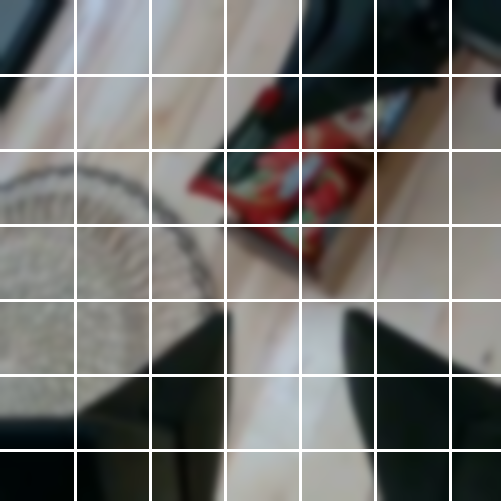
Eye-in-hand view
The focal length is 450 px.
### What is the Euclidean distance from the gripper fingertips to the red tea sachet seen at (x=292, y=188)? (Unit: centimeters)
17

